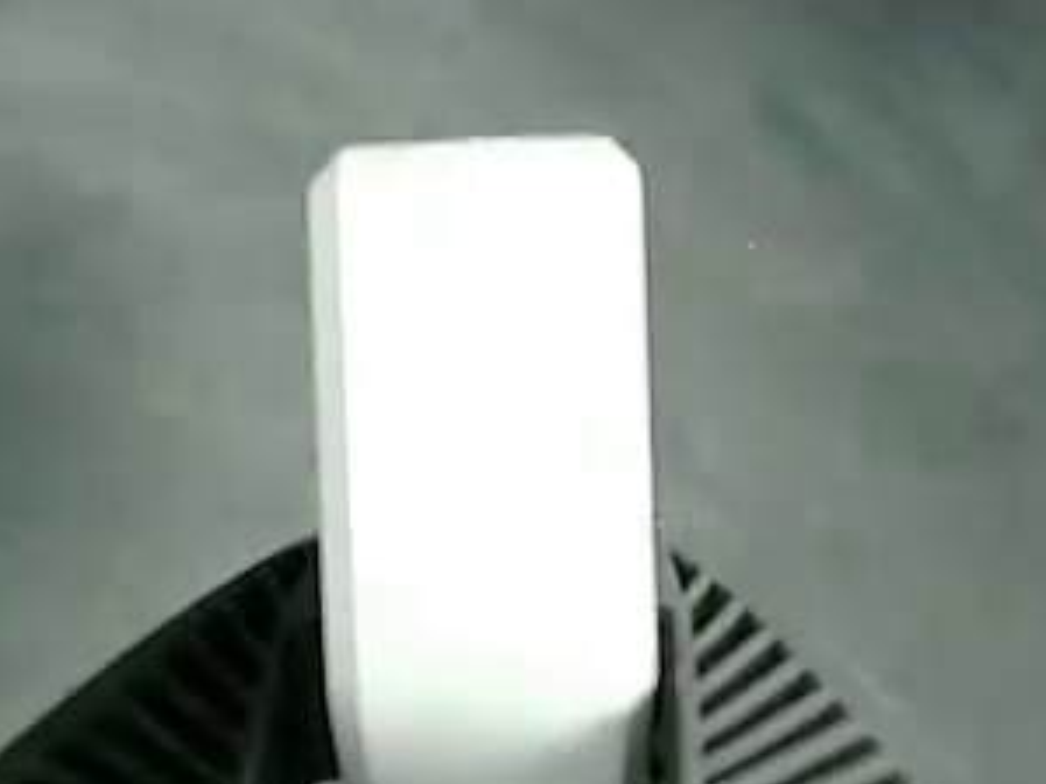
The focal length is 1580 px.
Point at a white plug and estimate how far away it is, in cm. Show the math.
Position in the image: (481, 264)
Opposite edges: (324, 567), (656, 555)
Apparent size = √((656 − 324)² + (567 − 555)²) = 332 px
Physical size ≈ 2.3 cm
Distance = focal length × physical size ÷ apparent size = 1580 × 2.3 ÷ 332 = 10.9 cm
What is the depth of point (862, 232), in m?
0.20
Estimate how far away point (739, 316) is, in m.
0.20
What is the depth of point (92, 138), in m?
0.20
